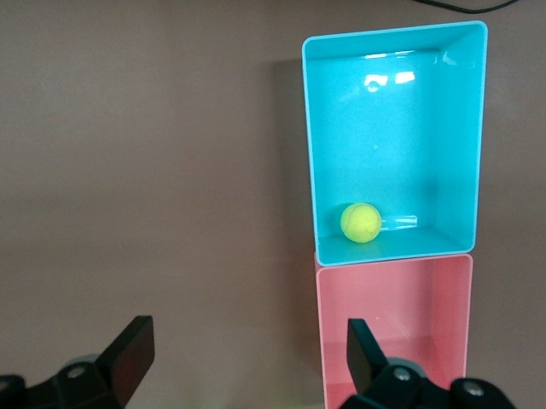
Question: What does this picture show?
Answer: Seen from above, a blue bin holding a yellow-green ball sits next to a pink bin on a brownish surface, with black gripper fingers at the bottom edge.

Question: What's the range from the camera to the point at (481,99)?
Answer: 45.2 centimeters

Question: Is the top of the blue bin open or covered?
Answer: It is open.

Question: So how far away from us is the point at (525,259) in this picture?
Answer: 60.8 centimeters

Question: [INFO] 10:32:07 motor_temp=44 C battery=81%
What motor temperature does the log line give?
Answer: 44 C

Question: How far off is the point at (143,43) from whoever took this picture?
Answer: 51.3 centimeters

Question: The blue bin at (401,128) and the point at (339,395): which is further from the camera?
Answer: the point at (339,395)

